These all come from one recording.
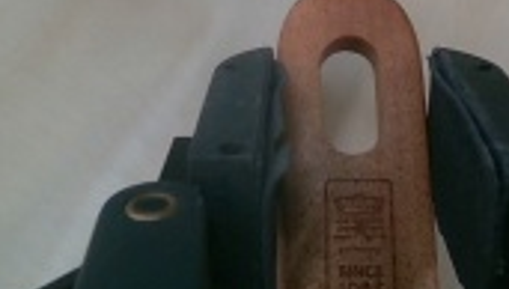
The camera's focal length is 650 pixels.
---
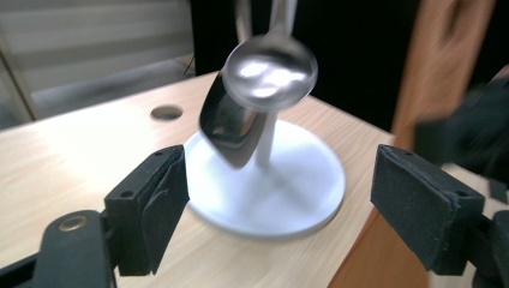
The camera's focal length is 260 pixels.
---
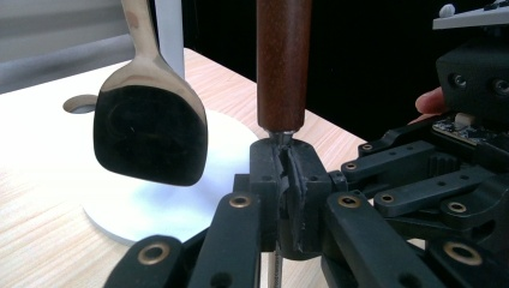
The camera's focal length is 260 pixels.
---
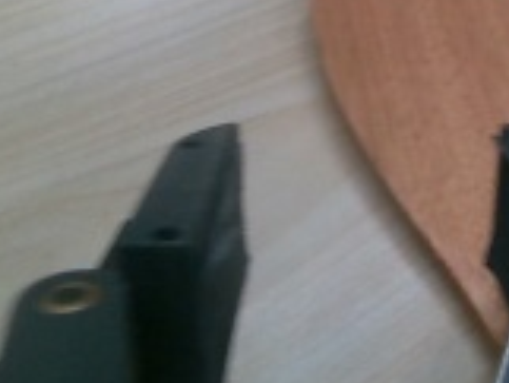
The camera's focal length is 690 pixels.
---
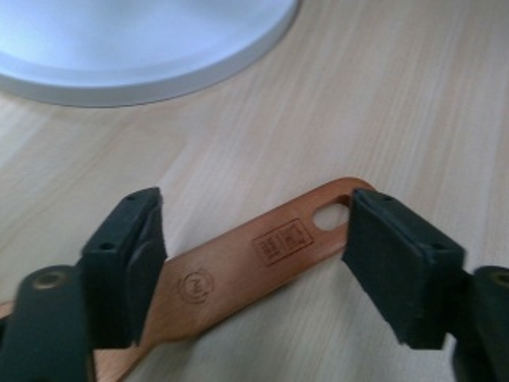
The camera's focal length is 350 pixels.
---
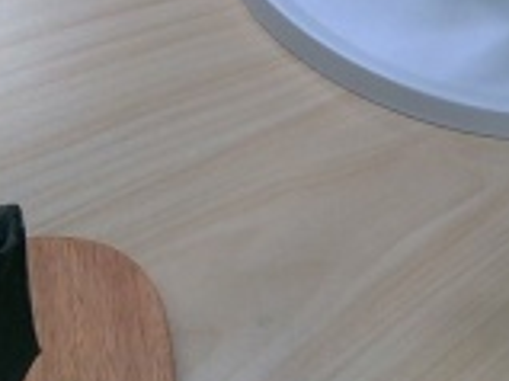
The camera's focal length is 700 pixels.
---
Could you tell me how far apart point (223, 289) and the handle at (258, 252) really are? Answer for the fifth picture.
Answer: 0.018 m
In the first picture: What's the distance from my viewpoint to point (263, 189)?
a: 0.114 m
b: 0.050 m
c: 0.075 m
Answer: c
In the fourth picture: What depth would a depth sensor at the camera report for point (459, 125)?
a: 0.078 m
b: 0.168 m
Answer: b
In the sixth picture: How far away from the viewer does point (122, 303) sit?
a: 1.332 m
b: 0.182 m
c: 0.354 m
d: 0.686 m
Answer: b
